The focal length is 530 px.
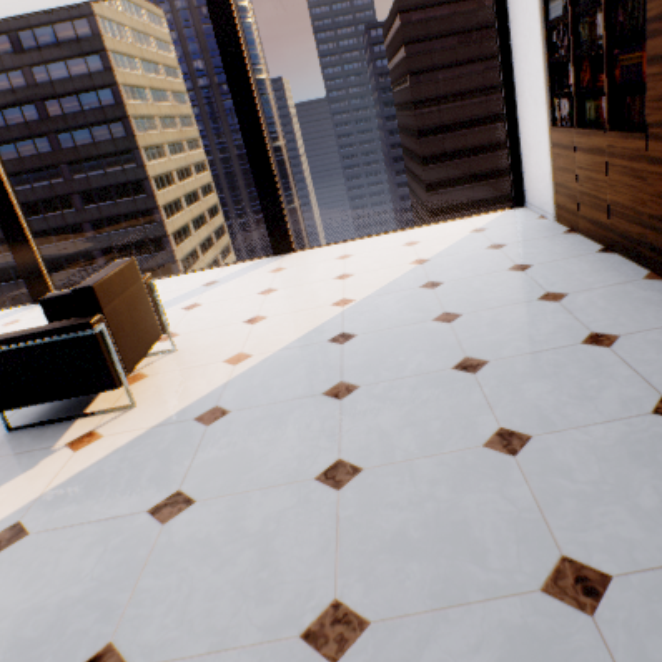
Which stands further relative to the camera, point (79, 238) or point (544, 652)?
point (79, 238)

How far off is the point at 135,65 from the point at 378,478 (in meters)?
74.9

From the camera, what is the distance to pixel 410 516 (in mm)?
2029

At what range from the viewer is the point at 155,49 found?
73566mm

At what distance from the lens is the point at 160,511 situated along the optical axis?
2.44 meters

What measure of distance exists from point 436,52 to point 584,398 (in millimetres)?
61670

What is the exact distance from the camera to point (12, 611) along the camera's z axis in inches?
83.4

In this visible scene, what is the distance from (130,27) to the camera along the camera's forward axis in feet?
217

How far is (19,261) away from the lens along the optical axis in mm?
6712

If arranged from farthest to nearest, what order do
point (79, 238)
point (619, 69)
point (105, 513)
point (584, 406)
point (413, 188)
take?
point (413, 188), point (79, 238), point (619, 69), point (105, 513), point (584, 406)

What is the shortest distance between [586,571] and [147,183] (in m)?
68.3

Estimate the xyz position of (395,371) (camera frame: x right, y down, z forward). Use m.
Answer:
(0.39, 0.23, 3.12)

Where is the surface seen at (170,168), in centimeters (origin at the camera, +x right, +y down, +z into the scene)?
(-2042, -2127, 7073)

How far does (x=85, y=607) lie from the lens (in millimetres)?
2037

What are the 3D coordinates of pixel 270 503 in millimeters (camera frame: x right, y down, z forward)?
(-239, 718, 2308)

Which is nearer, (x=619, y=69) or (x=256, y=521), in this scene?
(x=256, y=521)

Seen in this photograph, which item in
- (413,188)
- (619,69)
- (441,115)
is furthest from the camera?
(413,188)

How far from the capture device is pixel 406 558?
1.85 m

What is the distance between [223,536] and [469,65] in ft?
207

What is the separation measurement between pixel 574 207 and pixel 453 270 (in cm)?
133

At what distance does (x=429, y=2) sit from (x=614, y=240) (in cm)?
6027

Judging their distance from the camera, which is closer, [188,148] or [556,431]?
[556,431]

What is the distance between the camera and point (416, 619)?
1633mm
